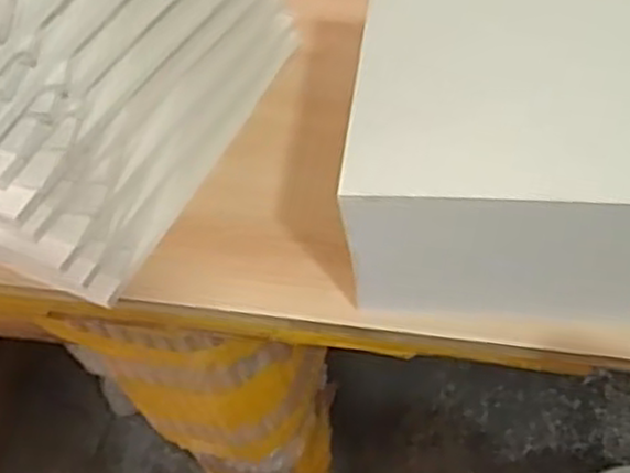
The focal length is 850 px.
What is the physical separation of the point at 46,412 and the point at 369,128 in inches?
41.35

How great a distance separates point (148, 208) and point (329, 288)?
0.132 metres

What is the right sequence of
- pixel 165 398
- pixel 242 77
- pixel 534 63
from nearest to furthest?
1. pixel 534 63
2. pixel 242 77
3. pixel 165 398

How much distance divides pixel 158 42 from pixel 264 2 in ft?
0.358

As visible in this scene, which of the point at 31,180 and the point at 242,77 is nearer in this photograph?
the point at 31,180

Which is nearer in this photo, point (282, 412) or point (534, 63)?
point (534, 63)

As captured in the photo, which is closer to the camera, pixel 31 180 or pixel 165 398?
pixel 31 180

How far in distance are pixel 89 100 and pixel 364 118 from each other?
15.4 cm

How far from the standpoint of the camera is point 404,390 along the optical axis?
1.304 meters

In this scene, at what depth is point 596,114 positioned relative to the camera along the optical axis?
486 mm

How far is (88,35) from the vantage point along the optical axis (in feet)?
1.546

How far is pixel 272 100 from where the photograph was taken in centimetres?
63.6

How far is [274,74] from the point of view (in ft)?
2.130

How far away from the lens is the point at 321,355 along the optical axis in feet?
2.979

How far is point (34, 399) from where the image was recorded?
1.363 metres

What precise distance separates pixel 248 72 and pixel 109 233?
0.527ft

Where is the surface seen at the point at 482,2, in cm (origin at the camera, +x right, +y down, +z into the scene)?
(10.8, -14.9, 52.9)

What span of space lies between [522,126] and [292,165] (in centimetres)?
17.9

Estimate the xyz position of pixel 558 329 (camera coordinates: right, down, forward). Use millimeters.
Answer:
(152, 57, 510)

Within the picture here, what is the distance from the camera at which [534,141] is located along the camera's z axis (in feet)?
1.567

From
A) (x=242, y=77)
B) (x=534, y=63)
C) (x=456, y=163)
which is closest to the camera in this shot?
(x=456, y=163)

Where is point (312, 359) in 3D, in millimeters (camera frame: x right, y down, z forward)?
(1, 127, 885)

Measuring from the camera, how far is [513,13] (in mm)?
522
